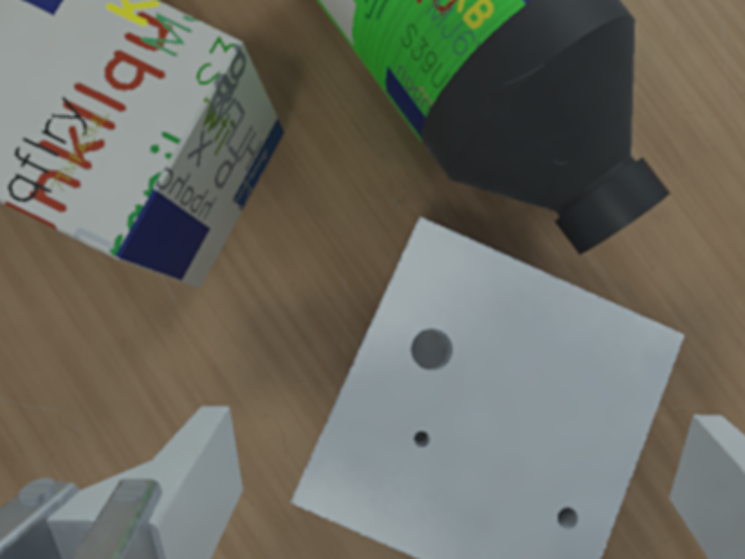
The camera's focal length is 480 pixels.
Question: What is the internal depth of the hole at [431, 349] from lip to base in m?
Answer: about 0.012 metres

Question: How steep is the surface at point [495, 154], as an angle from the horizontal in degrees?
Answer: about 68°

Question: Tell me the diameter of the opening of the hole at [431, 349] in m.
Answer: about 0.012 metres

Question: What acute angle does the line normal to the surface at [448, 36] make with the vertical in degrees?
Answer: about 41°

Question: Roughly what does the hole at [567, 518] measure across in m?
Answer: about 0.006 metres

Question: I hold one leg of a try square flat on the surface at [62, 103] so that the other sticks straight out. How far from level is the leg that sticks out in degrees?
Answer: about 90°

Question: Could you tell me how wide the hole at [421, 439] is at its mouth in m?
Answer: about 0.004 metres

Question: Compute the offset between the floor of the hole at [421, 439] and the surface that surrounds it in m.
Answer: about 0.007 metres

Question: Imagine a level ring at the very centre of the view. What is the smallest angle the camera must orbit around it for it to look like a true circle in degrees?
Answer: about 9°

